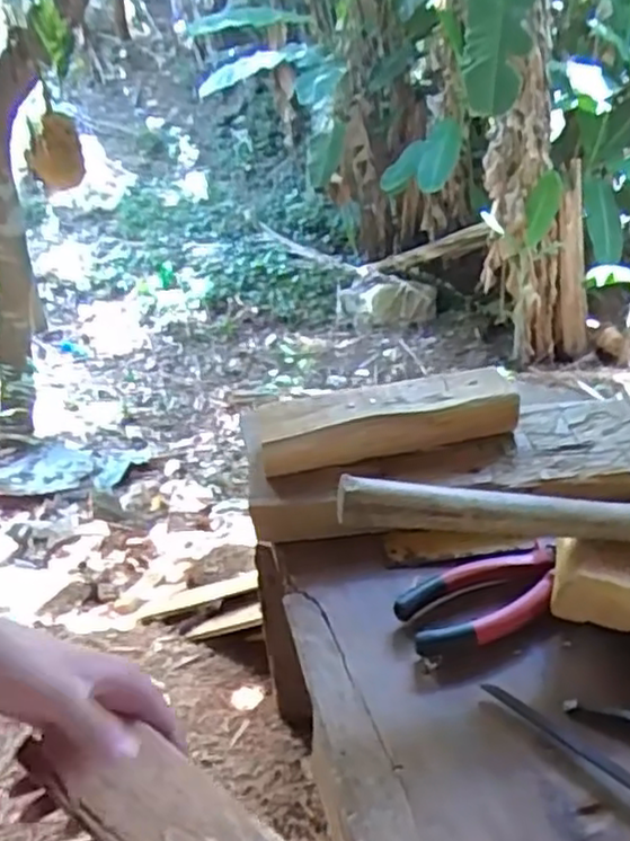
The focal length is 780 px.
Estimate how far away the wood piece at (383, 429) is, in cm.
65.3
